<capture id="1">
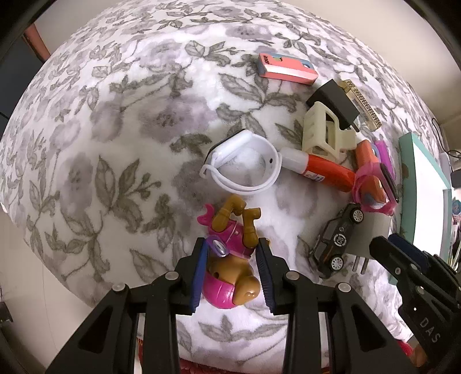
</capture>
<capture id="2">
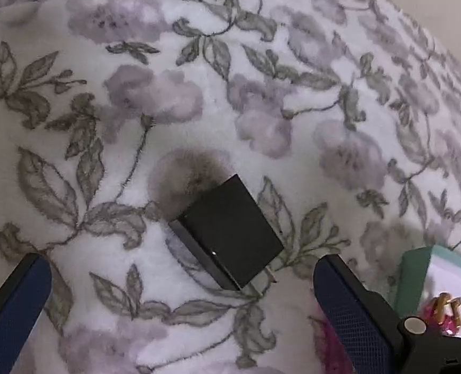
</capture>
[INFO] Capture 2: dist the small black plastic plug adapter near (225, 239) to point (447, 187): 10.3 inches
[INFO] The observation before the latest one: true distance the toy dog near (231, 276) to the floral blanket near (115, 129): 6.9 inches
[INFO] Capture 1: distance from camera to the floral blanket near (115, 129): 5.7 inches
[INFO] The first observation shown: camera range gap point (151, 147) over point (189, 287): 2.9 inches
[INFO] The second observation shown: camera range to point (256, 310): 7.6 inches
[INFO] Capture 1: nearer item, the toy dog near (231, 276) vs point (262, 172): The toy dog near (231, 276)
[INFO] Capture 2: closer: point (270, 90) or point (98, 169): Point (98, 169)
